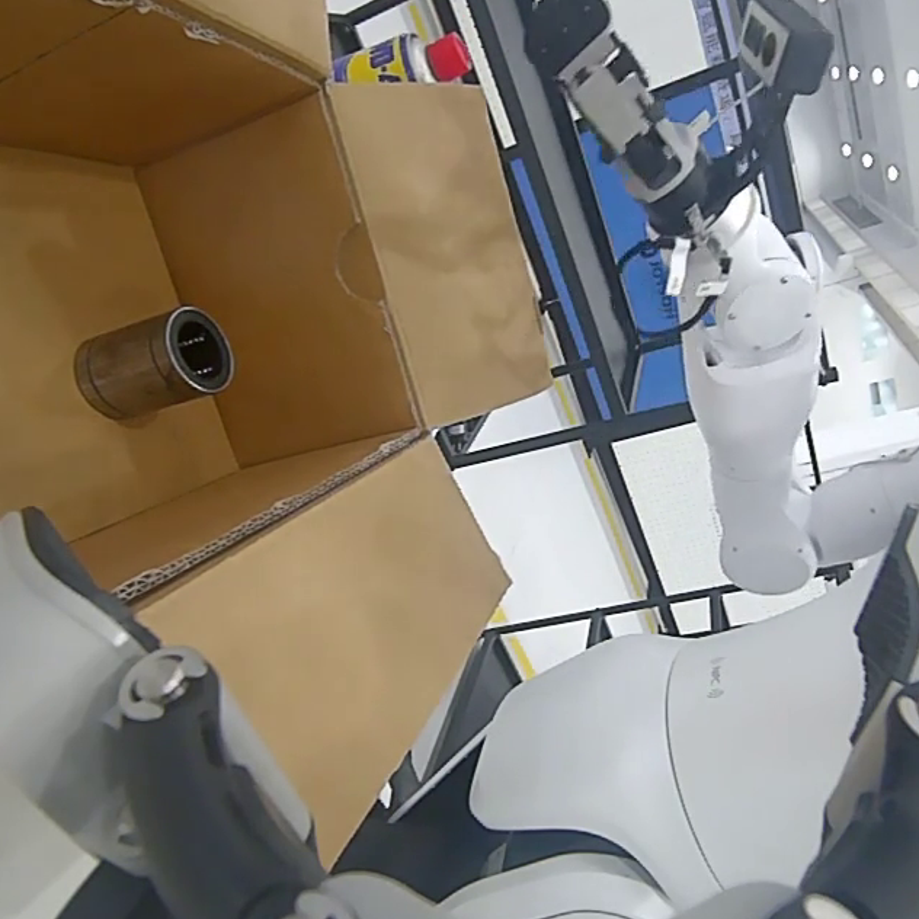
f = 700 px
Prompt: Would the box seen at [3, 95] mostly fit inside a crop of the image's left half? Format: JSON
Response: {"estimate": "yes"}

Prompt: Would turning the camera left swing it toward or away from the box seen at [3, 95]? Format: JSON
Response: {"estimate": "toward"}

